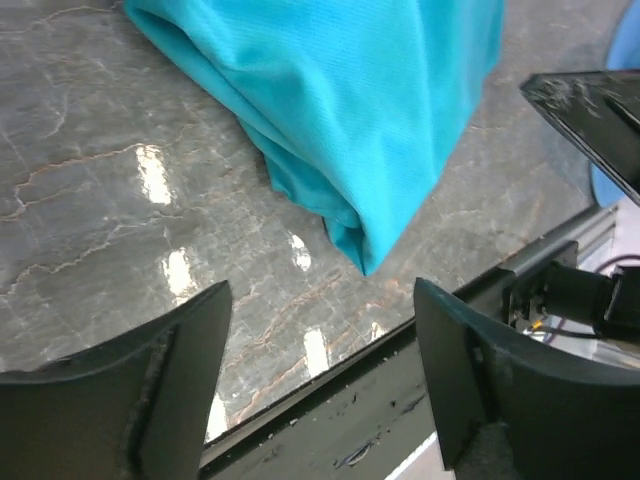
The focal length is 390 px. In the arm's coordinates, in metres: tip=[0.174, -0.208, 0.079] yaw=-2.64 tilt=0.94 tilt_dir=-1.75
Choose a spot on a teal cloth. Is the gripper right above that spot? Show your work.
Teal cloth: pixel (354, 95)
Going straight down, the gripper lands at: (232, 257)
Offset right in the image ≈ 0.038 m
Offset up in the image ≈ 0.077 m
Image right, in the arm's axes = (cos(yaw), sin(yaw)) = (cos(-2.64), sin(-2.64)) = (-0.877, -0.481)
Image up, in the arm's axes = (-sin(yaw), cos(yaw)) = (0.481, -0.877)
Move = offset right · image right + offset up · image up = 0.038 · (-0.877, -0.481) + 0.077 · (0.481, -0.877) = (0.004, -0.086) m
New position = tip + move = (0.174, -0.208) + (0.004, -0.086) = (0.178, -0.294) m
Length of the move = √(0.004² + (-0.086)²) = 0.086 m
Lined up (within 0.02 m)? 0.086 ≥ 0.02, so no
